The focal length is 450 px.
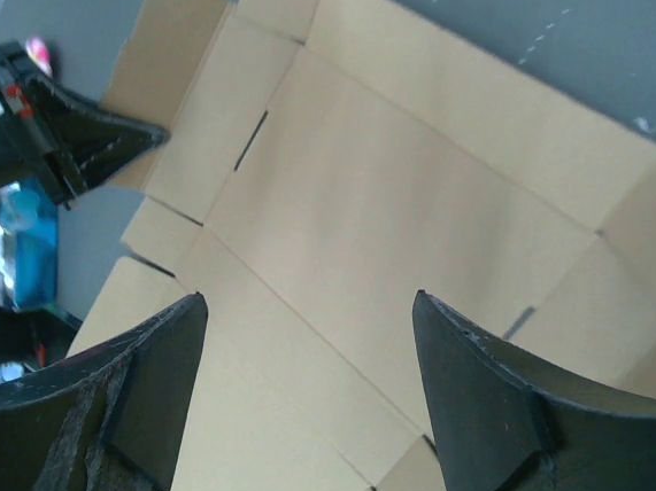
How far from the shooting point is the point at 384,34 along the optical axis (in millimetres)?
336

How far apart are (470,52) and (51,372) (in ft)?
1.03

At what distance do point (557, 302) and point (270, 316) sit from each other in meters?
0.22

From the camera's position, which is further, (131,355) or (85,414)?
(131,355)

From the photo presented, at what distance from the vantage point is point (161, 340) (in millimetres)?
106

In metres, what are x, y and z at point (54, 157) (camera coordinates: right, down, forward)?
(-0.188, -0.060, 0.302)

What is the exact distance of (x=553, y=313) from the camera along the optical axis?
0.949ft

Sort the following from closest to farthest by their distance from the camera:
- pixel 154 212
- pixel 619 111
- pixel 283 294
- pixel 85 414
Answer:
1. pixel 85 414
2. pixel 619 111
3. pixel 283 294
4. pixel 154 212

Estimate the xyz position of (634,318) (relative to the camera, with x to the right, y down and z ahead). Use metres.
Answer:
(0.184, 0.044, 0.270)

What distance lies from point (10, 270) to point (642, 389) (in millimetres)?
582

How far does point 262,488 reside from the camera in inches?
14.99

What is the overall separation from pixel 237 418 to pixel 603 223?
32.0 centimetres

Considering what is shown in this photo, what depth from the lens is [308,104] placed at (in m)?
0.36

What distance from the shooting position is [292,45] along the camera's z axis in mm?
370

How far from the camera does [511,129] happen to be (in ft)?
0.98

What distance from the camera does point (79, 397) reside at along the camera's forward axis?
7.0cm

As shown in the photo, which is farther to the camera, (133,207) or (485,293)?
(133,207)

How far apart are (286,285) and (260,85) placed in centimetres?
17.0

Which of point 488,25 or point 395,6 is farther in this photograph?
point 395,6

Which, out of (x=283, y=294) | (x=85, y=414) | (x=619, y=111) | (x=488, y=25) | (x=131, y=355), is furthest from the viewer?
(x=283, y=294)

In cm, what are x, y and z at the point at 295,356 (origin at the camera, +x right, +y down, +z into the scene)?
(-2.7, 9.1, 37.2)

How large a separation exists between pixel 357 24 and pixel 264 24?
0.08 m

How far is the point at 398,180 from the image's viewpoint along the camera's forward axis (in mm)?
333
